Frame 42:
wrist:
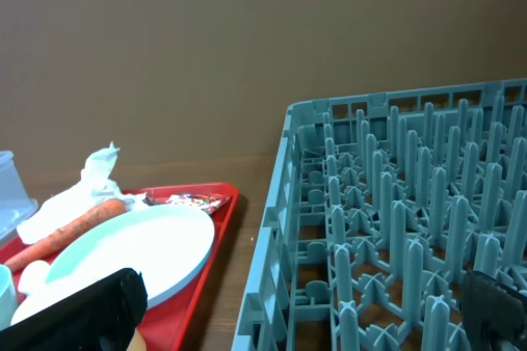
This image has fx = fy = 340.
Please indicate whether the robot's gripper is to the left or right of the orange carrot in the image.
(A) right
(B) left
A
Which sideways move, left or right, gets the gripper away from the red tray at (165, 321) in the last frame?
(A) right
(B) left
A
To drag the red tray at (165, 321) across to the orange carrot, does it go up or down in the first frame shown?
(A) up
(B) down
A
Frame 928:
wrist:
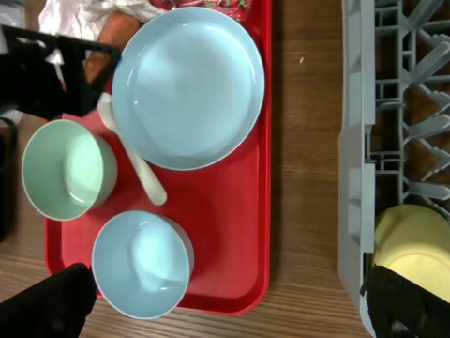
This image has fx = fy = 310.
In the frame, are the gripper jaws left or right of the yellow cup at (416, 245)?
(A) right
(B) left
B
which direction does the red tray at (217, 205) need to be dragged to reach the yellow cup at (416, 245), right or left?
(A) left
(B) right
B
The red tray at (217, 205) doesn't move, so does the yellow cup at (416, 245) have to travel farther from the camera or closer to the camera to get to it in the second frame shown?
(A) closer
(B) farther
B
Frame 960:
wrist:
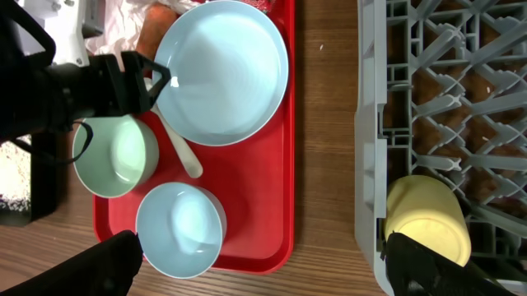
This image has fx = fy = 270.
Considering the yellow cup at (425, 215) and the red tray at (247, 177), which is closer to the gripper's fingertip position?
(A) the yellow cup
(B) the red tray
A
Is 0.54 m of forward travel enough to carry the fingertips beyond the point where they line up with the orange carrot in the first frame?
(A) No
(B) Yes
B
